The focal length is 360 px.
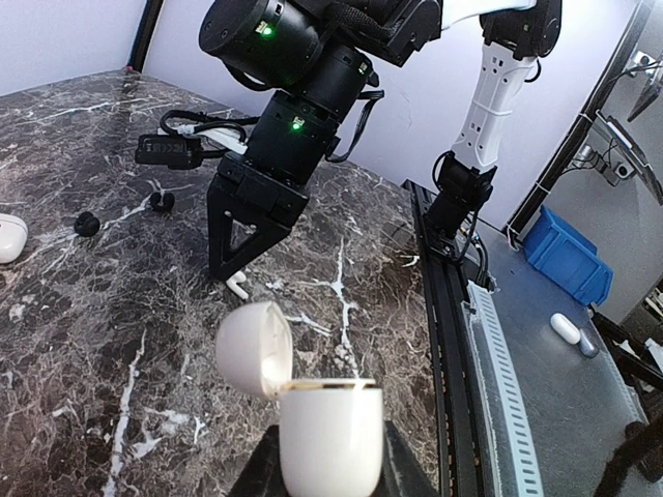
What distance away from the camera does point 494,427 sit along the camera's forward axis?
28.3cm

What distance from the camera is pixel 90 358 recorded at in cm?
18.8

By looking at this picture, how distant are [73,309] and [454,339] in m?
0.371

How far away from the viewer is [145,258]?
0.279m

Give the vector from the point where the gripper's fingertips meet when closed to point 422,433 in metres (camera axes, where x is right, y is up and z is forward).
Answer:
(0.078, -0.094, 0.162)

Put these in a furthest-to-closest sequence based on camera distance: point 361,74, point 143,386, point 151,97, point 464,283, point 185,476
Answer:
1. point 151,97
2. point 464,283
3. point 361,74
4. point 143,386
5. point 185,476

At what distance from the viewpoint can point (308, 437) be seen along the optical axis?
0.061 m

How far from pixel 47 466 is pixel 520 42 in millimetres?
567

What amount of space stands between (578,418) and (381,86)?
0.700m

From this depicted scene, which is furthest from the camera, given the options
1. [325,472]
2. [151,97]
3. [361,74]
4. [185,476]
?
[151,97]

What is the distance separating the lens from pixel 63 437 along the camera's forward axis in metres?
0.142

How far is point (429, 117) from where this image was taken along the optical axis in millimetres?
718

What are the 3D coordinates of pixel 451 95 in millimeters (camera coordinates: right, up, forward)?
(277, 334, 686)

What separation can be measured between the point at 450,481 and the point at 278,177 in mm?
264

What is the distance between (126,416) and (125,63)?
0.844 meters

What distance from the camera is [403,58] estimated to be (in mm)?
218

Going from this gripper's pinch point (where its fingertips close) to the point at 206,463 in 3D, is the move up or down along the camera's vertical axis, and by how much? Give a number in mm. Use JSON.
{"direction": "down", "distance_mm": 70}

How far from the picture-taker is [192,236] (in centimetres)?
32.7

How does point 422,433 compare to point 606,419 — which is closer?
point 422,433

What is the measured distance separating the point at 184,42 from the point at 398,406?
0.846 m

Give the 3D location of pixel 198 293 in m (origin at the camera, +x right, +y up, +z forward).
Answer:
(-0.101, -0.035, 0.275)

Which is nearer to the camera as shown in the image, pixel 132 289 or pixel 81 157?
pixel 132 289

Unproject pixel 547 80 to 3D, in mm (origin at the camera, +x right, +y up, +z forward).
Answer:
(494, 373, 612)

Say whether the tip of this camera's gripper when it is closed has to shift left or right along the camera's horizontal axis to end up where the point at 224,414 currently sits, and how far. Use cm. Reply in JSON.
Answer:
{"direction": "left", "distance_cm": 6.5}

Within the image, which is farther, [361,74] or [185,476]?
[361,74]

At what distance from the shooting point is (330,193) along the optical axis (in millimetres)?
540

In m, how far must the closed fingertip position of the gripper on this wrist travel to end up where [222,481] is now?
0.124
